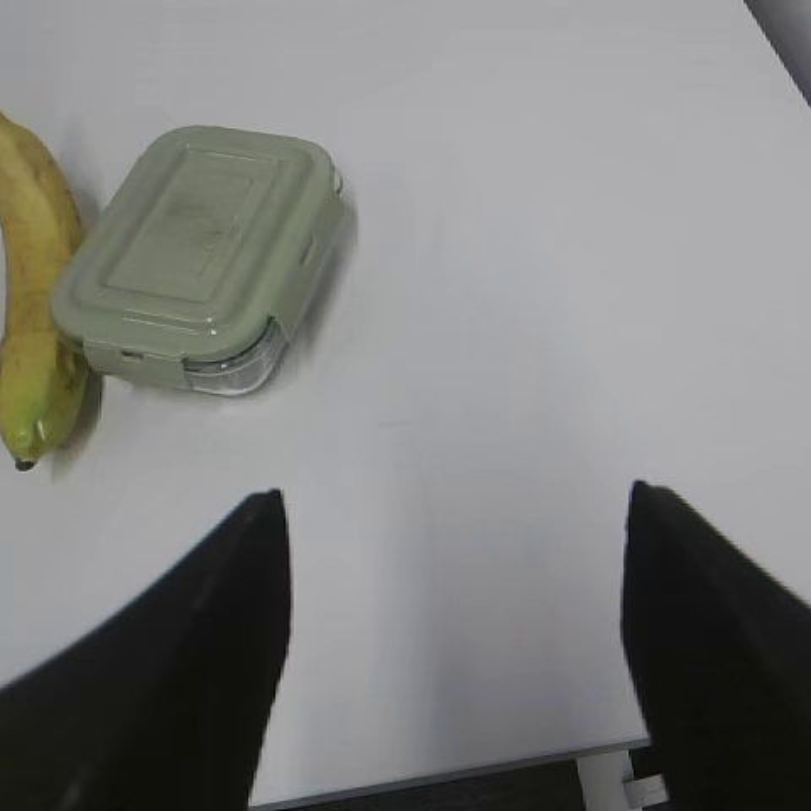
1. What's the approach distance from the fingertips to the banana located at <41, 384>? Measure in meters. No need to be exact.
I'd say 0.23 m.
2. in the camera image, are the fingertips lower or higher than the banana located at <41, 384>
The fingertips are lower in the camera image.
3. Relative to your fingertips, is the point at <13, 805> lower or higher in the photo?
The point at <13, 805> is lower in the photo.
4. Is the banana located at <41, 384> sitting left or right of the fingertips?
Left, judging by the image.
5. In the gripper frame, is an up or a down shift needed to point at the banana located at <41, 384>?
The gripper should go down.
